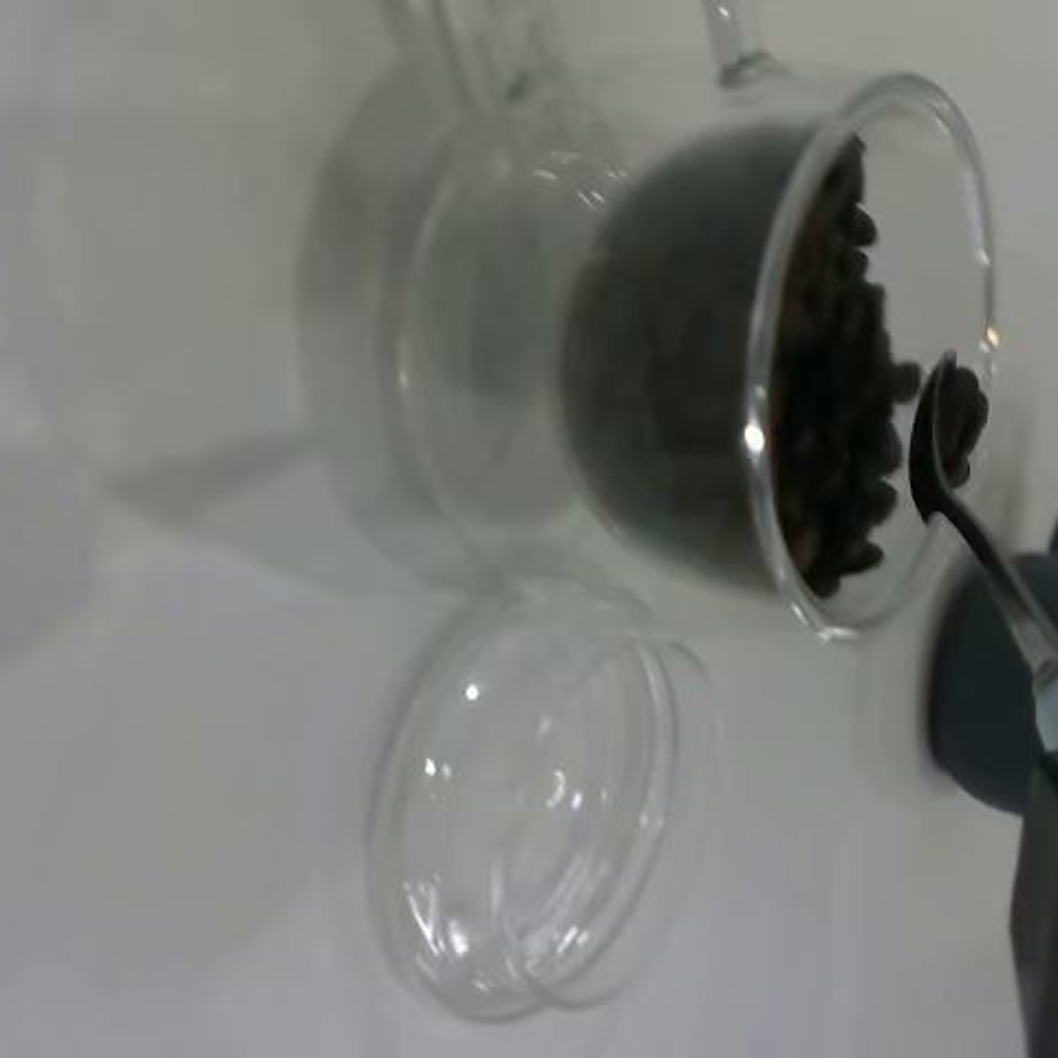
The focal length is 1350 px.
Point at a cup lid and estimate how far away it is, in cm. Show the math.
Pixel: (543, 781)
Edge pixels: (498, 1016), (581, 588)
Apparent span = √((581 - 498)² + (1016 - 588)²) = 436 px
Actual span ≈ 9.1 cm
Depth = focal length × actual span / apparent span = 1350 × 9.1 / 436 = 28.2 cm
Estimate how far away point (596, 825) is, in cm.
30.5
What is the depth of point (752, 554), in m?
0.203
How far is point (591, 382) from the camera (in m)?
0.208
